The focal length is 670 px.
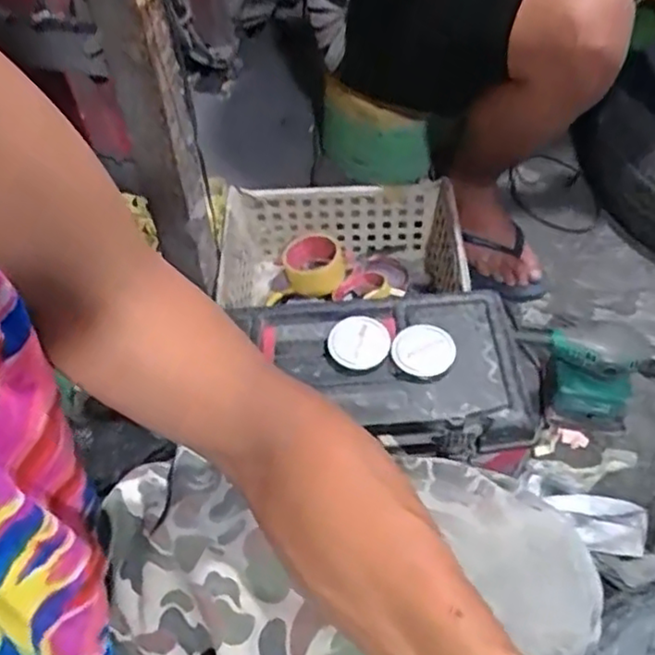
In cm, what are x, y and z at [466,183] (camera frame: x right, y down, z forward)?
(22.1, -22.9, 106.1)

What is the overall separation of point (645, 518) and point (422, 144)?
27.49 inches

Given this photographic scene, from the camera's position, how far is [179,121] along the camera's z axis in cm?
70.1

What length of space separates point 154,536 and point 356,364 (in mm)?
351

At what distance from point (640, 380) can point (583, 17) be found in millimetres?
484

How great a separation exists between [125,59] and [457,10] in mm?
424

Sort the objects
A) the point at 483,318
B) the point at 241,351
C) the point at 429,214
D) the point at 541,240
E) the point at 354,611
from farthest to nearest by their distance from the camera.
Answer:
1. the point at 541,240
2. the point at 429,214
3. the point at 483,318
4. the point at 241,351
5. the point at 354,611

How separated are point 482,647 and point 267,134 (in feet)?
4.83

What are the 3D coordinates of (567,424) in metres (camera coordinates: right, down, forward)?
(0.323, 0.130, 0.899)

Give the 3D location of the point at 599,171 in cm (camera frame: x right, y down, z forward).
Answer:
(46.0, -26.3, 112.7)

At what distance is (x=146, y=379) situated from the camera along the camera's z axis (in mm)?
310

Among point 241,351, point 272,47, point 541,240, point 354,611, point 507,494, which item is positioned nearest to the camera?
point 354,611

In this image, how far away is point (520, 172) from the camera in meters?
1.24

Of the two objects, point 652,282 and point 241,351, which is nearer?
point 241,351

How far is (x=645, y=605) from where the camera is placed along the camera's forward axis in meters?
0.62

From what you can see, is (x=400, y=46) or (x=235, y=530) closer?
(x=235, y=530)

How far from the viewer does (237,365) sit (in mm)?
348

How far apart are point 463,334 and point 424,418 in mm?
110

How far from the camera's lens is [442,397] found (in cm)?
69.9

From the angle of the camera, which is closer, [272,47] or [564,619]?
[564,619]

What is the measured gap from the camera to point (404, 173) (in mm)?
1203

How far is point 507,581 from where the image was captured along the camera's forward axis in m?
0.37

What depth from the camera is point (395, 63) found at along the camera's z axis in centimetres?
91.9
